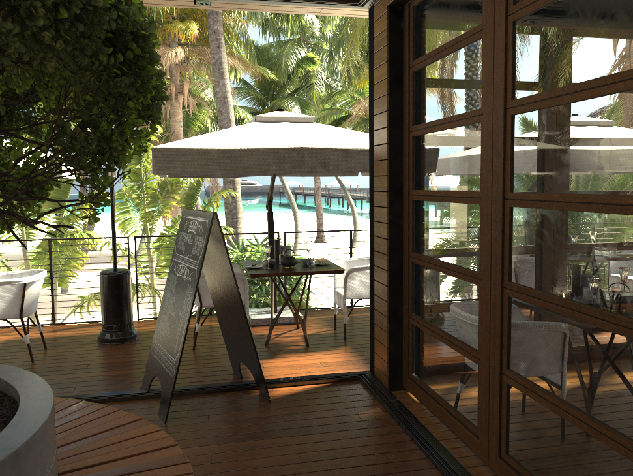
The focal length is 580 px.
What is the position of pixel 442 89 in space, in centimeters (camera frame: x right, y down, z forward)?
(79, -93, 360)

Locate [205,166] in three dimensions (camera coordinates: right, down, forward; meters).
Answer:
(-0.88, -0.56, 4.55)

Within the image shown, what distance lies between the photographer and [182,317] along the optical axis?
4006 mm

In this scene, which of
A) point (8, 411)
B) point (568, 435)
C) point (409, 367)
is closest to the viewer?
point (8, 411)

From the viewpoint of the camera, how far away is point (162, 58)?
17.4 meters

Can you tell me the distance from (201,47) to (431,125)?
55.3 feet

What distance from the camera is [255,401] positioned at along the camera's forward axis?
13.9ft

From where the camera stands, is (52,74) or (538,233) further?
(538,233)

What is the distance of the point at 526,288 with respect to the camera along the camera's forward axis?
276cm

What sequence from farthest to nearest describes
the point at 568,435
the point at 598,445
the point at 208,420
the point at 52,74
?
the point at 208,420 → the point at 568,435 → the point at 598,445 → the point at 52,74

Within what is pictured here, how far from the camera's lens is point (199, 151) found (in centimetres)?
453

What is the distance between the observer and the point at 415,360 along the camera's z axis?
420cm

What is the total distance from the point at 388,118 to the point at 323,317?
322cm

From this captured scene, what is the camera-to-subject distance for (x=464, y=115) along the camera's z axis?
3.31 m

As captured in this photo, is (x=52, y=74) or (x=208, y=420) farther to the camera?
(x=208, y=420)

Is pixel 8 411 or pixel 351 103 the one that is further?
pixel 351 103

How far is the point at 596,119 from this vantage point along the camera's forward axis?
7.40 ft

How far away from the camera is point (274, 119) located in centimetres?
553

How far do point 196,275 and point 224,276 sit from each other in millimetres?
310

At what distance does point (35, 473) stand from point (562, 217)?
7.18ft

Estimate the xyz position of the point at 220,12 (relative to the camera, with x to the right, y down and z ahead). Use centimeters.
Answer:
(-212, -495, 1264)

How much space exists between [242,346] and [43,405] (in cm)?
247

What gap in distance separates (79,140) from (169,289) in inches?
127
